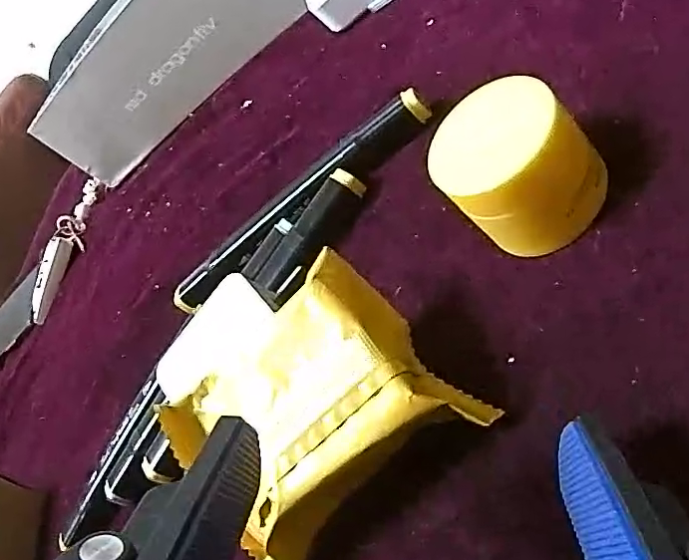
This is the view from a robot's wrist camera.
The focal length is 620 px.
What's the distance to the jar @ (522, 165) from the camera position?
Answer:
Estimated at 0.135 m.
Say the depth of the yellow pouch @ (318, 380).
Answer:
Somewhere near 0.145 m.
I'm trying to figure out if the surface at (668, 399) or the surface at (518, 353) is closer to the camera. Which?
Answer:
The nearer one is the surface at (668, 399).
